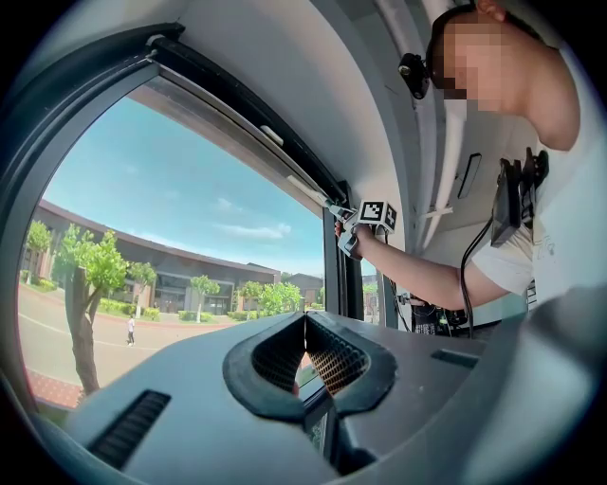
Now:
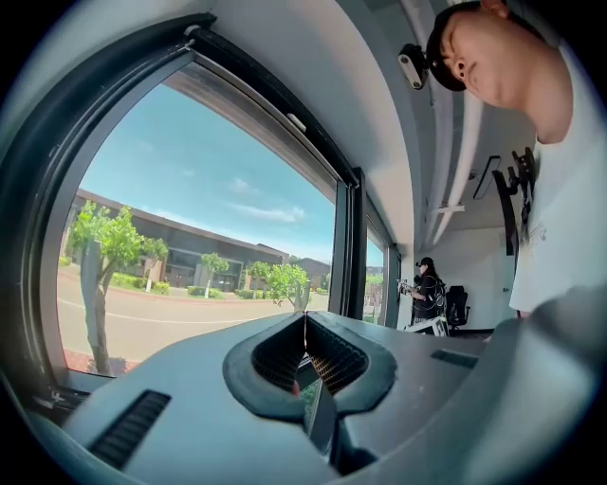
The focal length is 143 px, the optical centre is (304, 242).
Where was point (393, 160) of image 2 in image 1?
[379, 169]
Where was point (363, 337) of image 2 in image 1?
on the gripper
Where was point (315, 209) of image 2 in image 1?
[302, 225]
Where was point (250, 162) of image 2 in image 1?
[223, 182]
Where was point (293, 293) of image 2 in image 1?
hidden
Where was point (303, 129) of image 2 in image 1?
[280, 142]
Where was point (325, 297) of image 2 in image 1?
hidden
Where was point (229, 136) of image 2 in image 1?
[197, 155]
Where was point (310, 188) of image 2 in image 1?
[294, 207]
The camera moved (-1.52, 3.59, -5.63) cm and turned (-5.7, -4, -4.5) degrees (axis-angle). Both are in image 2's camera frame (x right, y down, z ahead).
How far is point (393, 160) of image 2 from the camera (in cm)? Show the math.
In image 1: (379, 169)
Lens distortion: too large to triangulate
Depth by eye ≈ 60.7 cm
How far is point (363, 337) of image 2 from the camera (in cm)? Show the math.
In image 1: it moves with the camera, so can't triangulate
Depth by eye ≈ 6.7 cm
